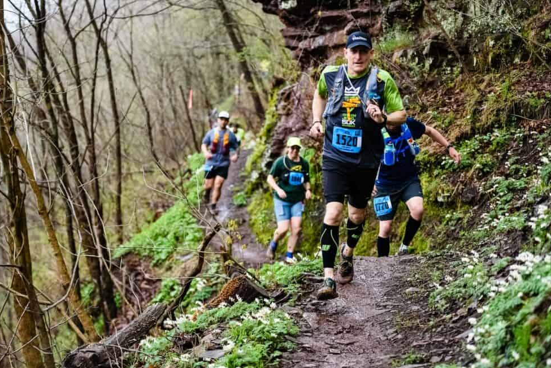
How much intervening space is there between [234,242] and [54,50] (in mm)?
9681

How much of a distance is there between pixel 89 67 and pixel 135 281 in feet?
42.1

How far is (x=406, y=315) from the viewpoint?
4.80 meters

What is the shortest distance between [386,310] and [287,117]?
8647 millimetres

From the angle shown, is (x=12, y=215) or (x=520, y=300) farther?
(x=12, y=215)

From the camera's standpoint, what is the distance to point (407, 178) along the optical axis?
22.6ft

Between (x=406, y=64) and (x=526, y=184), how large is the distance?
15.8ft

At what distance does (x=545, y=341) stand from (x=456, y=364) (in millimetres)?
821

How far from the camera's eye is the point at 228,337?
4736 mm

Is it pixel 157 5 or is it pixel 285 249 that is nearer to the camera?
pixel 285 249

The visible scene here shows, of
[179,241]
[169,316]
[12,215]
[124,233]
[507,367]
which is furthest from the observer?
[124,233]

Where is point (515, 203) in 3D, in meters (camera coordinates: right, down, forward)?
(2.95, 0.24, 6.02)

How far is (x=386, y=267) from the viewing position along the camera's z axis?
6.53 m

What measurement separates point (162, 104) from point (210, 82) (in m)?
4.88

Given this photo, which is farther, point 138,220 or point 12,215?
point 138,220

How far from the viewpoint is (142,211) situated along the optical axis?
20983 mm

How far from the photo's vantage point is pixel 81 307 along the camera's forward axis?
7.71 meters

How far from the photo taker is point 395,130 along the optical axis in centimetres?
667

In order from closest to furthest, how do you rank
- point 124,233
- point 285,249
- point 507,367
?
point 507,367
point 285,249
point 124,233

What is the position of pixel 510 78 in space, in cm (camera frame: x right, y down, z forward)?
(410, -183, 853)

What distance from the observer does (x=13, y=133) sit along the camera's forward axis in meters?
5.43

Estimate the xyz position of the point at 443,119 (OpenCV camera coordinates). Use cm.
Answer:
(318, -122, 925)

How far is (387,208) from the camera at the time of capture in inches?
278
